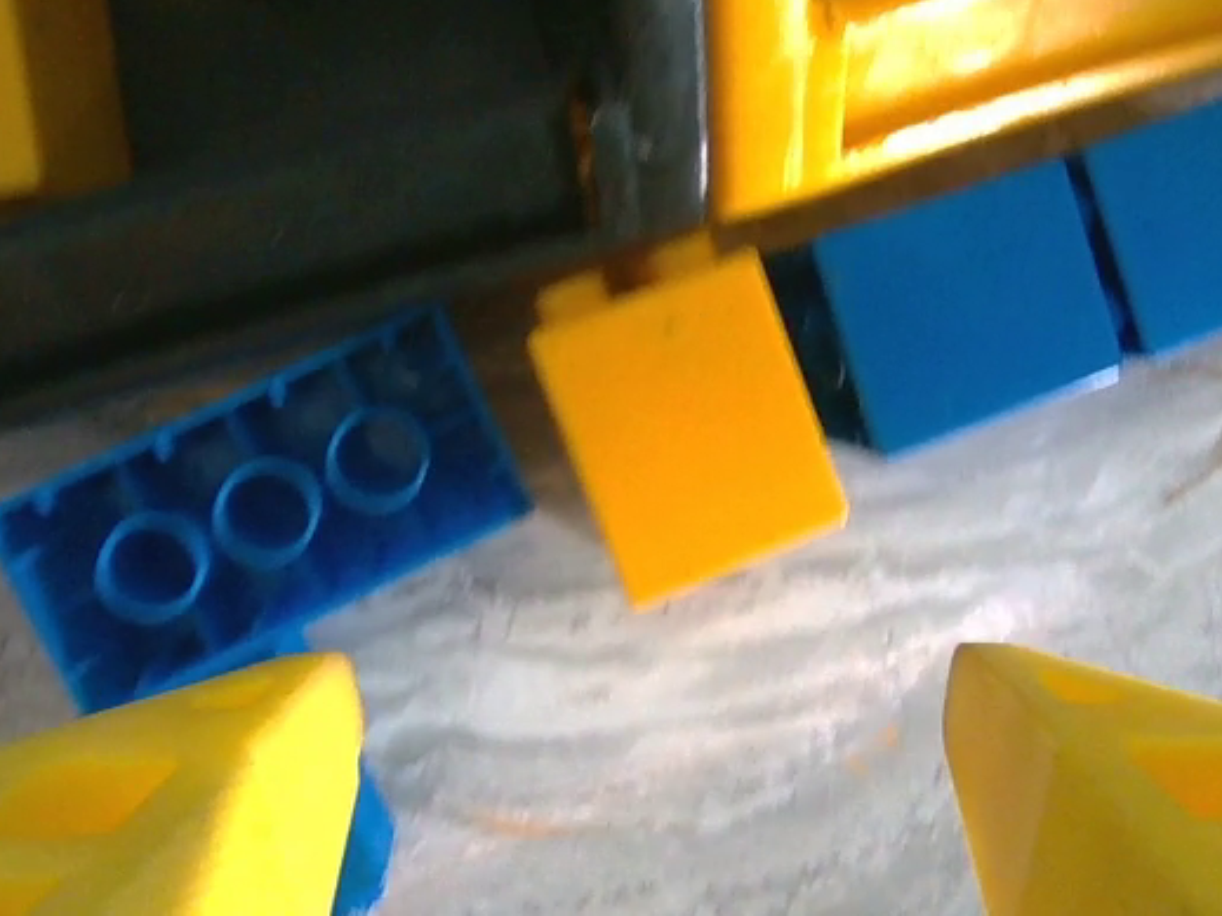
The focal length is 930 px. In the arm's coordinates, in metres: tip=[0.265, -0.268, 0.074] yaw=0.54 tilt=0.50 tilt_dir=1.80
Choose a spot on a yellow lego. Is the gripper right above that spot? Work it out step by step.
Yellow lego: at (683, 425)
Spot straight below the gripper: (588, 577)
Offset right in the image ~ 0.009 m
Offset up in the image ~ 0.026 m
Image right, in the arm's axes = (cos(yaw), sin(yaw)) = (cos(0.54), sin(0.54)) = (0.858, 0.514)
Image up, in the arm's axes = (-sin(yaw), cos(yaw)) = (-0.514, 0.858)
Move = offset right * image right + offset up * image up = 0.009 * (0.858, 0.514) + 0.026 * (-0.514, 0.858) = (-0.006, 0.027) m
Goal = tip + move = (0.265, -0.268) + (-0.006, 0.027) = (0.259, -0.241) m
Distance to move = sqrt((-0.006)**2 + 0.027**2) = 0.028 m
Lined up (within 0.02 m)? 0.028 >= 0.02, so no
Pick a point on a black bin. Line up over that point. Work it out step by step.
Black bin: at (227, 316)
Spot straight below the gripper: (588, 577)
Offset right in the image ~ -0.047 m
Offset up in the image ~ 0.039 m
Image right, in the arm's axes = (cos(yaw), sin(yaw)) = (cos(0.54), sin(0.54)) = (0.858, 0.514)
Image up, in the arm's axes = (-sin(yaw), cos(yaw)) = (-0.514, 0.858)
Move = offset right * image right + offset up * image up = -0.047 * (0.858, 0.514) + 0.039 * (-0.514, 0.858) = (-0.060, 0.009) m
Goal = tip + move = (0.265, -0.268) + (-0.060, 0.009) = (0.205, -0.259) m
Distance to move = sqrt((-0.060)**2 + 0.009**2) = 0.061 m
Lined up before moving (within 0.02 m)? 0.061 >= 0.02, so no
